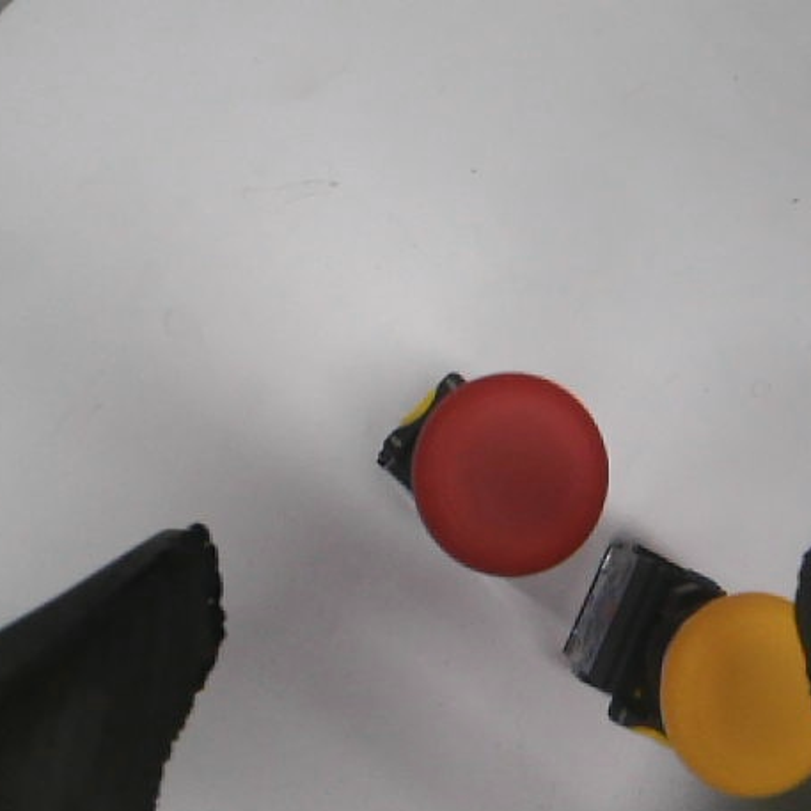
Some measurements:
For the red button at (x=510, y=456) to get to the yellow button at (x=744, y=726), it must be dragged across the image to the right.
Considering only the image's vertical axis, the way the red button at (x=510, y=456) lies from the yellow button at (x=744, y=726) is up.
